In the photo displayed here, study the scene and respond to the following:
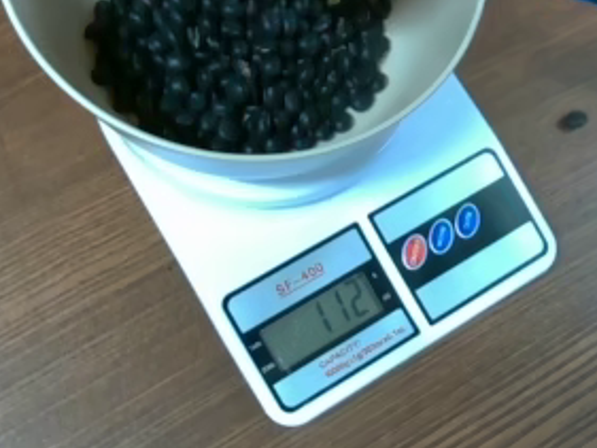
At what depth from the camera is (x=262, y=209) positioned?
0.294 m

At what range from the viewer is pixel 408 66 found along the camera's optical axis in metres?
0.280

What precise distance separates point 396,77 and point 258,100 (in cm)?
5.8

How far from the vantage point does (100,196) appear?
31.7 centimetres

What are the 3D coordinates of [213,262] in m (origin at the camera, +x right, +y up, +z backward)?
(-0.035, -0.016, -0.289)

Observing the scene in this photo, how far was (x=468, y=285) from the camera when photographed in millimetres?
301

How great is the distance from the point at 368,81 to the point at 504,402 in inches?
6.11

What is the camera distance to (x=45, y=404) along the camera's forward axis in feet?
0.953

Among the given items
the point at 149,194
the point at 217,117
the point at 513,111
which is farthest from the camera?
the point at 513,111

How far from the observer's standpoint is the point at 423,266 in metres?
0.300

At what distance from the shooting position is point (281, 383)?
28.3 centimetres

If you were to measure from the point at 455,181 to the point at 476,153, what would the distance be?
1.7 cm

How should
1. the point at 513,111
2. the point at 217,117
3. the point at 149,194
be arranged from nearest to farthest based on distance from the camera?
the point at 217,117 → the point at 149,194 → the point at 513,111

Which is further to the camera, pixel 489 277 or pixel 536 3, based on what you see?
pixel 536 3

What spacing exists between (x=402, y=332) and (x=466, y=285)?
3.6cm

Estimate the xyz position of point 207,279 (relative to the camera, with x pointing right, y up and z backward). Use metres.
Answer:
(-0.037, -0.023, -0.287)

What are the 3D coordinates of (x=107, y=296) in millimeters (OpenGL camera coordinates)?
(-83, -32, -305)

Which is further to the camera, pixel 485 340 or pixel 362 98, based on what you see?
pixel 485 340

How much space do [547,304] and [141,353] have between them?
18.8 cm

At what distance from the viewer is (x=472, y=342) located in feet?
1.024

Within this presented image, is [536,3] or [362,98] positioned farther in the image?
[536,3]

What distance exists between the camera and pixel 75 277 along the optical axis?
1.004ft

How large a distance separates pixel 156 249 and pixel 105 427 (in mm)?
80
